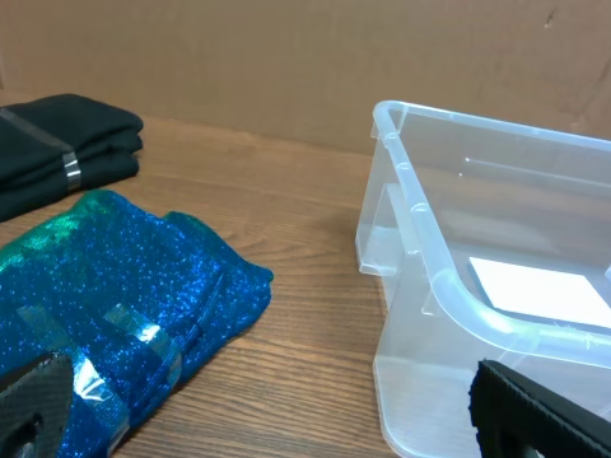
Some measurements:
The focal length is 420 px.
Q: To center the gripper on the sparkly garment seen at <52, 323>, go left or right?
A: left
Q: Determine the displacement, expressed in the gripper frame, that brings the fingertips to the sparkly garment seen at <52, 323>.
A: left: 11.6 cm / down: 6.9 cm / forward: 10.3 cm
